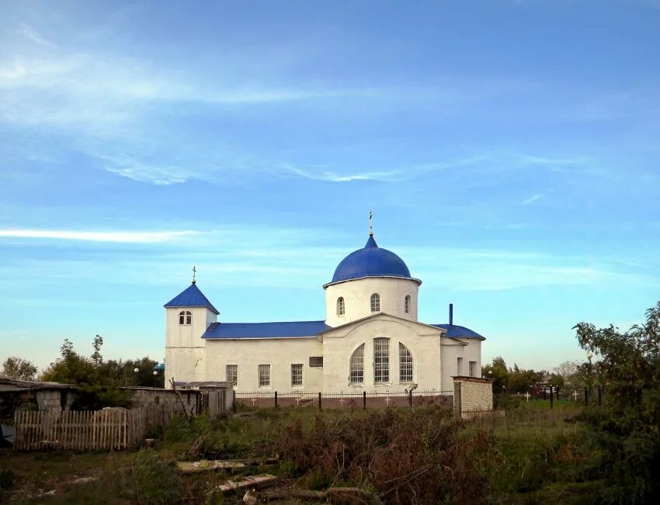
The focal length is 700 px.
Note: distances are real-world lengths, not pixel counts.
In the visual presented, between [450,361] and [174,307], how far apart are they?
16896mm

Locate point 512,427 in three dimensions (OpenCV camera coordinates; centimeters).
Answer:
(541, 519, 2095)

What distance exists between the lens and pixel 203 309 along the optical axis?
4278 centimetres

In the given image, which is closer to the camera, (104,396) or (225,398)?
(104,396)

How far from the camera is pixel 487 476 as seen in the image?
52.1 feet

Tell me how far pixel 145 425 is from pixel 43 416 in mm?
2822

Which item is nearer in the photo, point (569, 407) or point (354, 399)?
point (569, 407)

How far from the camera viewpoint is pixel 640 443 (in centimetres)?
1192

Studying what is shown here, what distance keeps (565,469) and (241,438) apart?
8.59 meters

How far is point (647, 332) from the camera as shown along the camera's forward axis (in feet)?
40.0

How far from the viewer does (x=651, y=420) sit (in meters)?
12.1

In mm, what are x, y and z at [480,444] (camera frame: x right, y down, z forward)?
(3760, 4800, 17641)

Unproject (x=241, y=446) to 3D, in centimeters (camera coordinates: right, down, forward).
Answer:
(-230, 503, 1825)

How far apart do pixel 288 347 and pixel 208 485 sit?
26.9m

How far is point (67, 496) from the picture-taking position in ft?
43.8

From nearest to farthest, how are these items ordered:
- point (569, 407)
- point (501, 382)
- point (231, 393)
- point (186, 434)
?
point (186, 434)
point (569, 407)
point (231, 393)
point (501, 382)

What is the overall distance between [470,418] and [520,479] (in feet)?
27.6

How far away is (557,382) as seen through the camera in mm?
49750

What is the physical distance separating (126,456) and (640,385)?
12.2m

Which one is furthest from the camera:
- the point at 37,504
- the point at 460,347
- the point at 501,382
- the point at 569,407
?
the point at 501,382

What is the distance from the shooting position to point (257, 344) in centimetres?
4103

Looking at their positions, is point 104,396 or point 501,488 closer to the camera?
point 501,488

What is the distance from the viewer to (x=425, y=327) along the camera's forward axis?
38.1 meters
